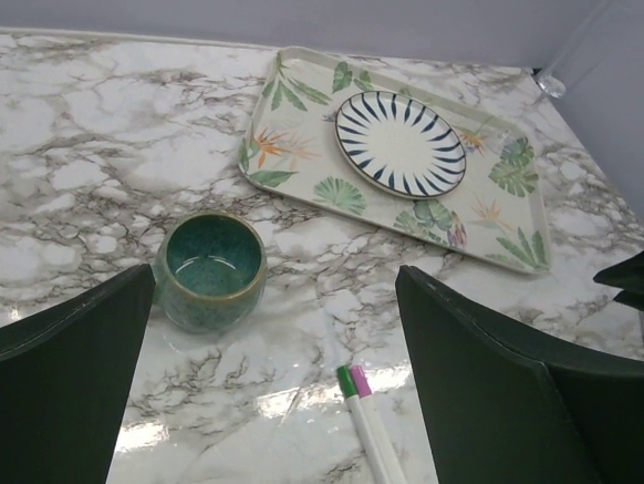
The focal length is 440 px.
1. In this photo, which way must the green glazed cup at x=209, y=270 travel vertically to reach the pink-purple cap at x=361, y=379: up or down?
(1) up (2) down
2
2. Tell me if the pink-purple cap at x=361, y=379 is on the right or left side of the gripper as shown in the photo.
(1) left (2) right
2
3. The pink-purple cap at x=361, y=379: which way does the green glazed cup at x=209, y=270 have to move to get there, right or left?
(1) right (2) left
1
